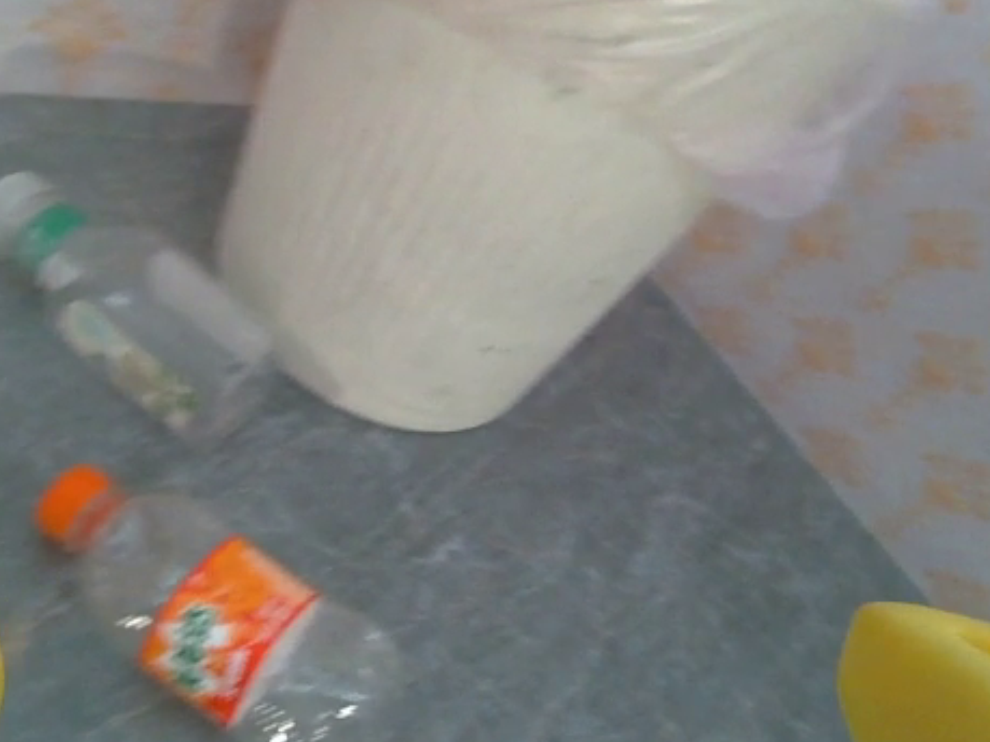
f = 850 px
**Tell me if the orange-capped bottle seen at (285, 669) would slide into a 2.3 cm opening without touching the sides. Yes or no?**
no

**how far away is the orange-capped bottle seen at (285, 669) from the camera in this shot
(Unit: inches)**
11.8 in

